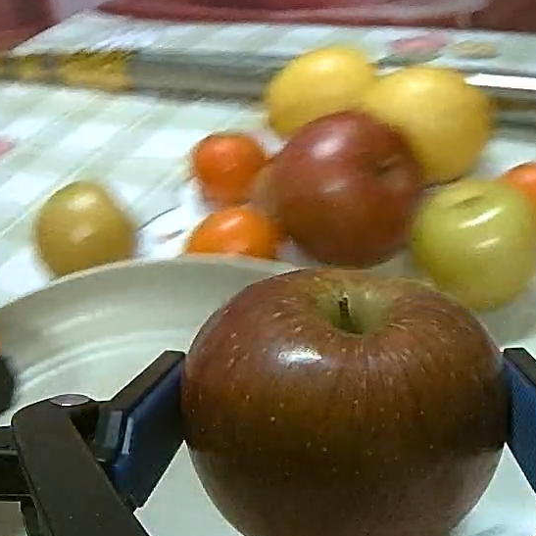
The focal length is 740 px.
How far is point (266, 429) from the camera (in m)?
0.114
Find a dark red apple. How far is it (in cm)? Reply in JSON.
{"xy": [342, 399], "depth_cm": 11.3}
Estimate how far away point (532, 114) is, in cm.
36.0
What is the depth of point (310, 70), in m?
0.358
